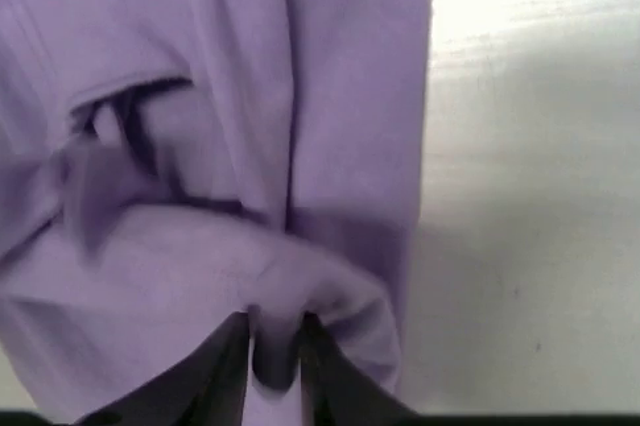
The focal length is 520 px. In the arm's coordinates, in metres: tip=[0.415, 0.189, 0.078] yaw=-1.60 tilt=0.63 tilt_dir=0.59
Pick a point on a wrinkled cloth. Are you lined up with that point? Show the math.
Wrinkled cloth: at (192, 115)
Going straight down, the gripper lands at: (274, 325)
Gap right in the image ≈ -0.058 m
Gap up in the image ≈ 0.052 m
Image right, in the arm's axes = (cos(yaw), sin(yaw)) = (cos(-1.60), sin(-1.60)) = (-0.029, -1.000)
Image up, in the arm's axes = (-sin(yaw), cos(yaw)) = (1.000, -0.029)
Move = gap right × image right + gap up × image up = -0.058 × (-0.029, -1.000) + 0.052 × (1.000, -0.029) = (0.054, 0.056) m
Target = tip + move = (0.415, 0.189) + (0.054, 0.056) = (0.469, 0.245) m
Length of the move = √(0.054² + 0.056²) = 0.078 m
Lined up (within 0.02 m)? 0.078 ≥ 0.02, so no
